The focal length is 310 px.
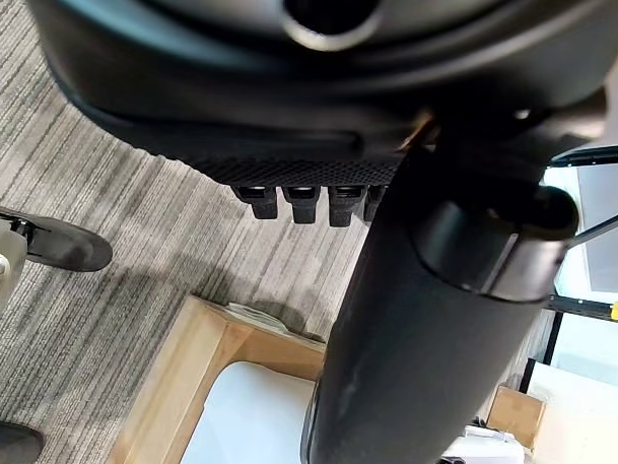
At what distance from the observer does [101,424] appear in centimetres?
51.3

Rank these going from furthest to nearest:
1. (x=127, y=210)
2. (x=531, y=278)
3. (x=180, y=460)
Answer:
(x=127, y=210)
(x=180, y=460)
(x=531, y=278)

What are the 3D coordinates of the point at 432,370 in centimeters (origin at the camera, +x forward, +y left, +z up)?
(7.0, -2.9, -3.3)

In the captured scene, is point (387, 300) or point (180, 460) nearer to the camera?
point (387, 300)

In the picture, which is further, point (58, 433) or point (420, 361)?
point (58, 433)

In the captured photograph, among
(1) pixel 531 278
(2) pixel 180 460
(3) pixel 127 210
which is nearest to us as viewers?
(1) pixel 531 278

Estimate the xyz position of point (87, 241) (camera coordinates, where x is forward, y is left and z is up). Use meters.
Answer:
(0.486, 0.334, -0.015)

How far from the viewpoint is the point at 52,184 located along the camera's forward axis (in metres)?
0.472

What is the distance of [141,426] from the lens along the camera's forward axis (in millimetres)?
493

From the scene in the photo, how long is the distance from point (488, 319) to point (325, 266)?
712 millimetres

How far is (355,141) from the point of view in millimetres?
62

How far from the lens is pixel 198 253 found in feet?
1.933

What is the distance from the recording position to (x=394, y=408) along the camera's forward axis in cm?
7.7

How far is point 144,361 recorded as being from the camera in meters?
0.546

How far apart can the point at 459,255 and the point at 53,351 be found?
2.024ft

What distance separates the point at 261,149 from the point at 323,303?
740mm

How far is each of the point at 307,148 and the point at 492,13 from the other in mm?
36

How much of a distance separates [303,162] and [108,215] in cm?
52.5

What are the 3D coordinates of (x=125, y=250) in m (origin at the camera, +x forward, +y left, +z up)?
(0.525, 0.302, -0.032)

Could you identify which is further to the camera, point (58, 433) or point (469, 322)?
point (58, 433)

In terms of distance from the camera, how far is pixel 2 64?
439 mm

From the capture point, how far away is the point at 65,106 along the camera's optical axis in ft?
1.566

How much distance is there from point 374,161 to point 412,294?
0.032m
